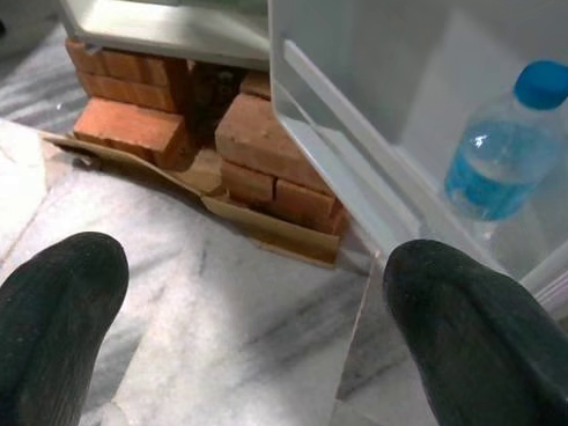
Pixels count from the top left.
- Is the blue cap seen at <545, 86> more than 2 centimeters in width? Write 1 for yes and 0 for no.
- 1
